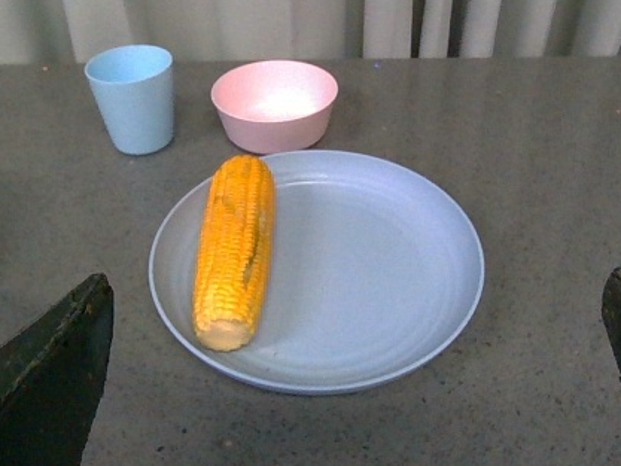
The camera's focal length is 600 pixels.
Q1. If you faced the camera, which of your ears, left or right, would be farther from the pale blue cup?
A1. Left

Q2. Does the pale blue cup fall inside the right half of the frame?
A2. No

